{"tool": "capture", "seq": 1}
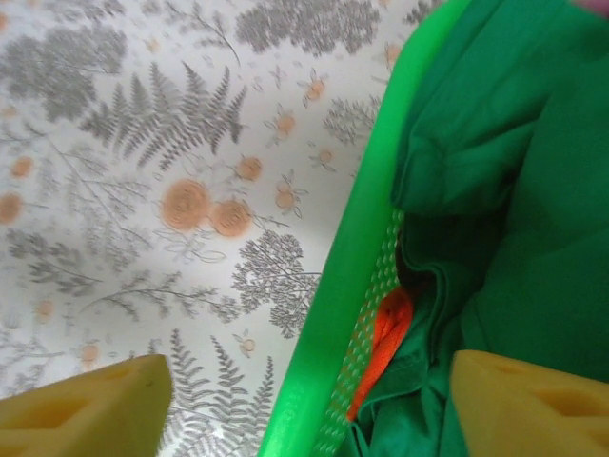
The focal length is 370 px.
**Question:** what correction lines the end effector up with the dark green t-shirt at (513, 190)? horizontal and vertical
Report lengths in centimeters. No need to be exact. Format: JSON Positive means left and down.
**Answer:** {"left_cm": -8, "down_cm": -2}

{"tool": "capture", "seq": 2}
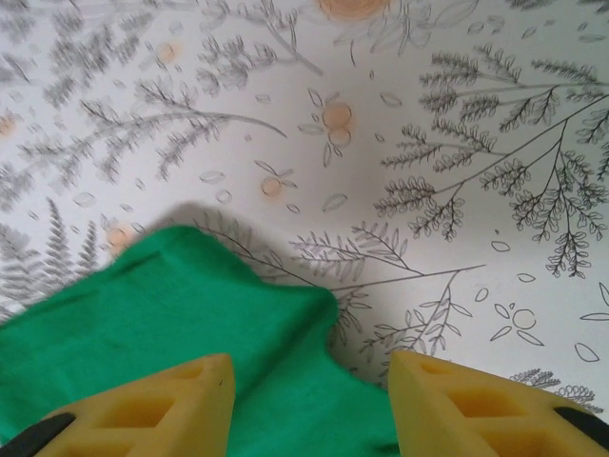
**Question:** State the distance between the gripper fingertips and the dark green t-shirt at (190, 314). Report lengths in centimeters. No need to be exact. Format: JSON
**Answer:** {"value_cm": 8}

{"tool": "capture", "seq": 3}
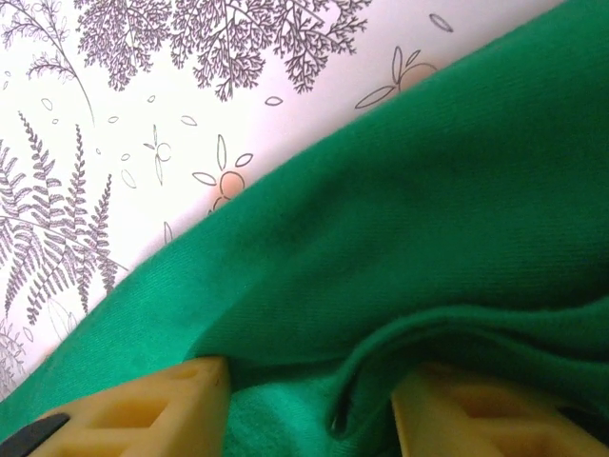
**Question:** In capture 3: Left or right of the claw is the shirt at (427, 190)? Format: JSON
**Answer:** {"value": "right"}

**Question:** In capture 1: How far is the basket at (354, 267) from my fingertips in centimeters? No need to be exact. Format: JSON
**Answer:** {"value_cm": 6}

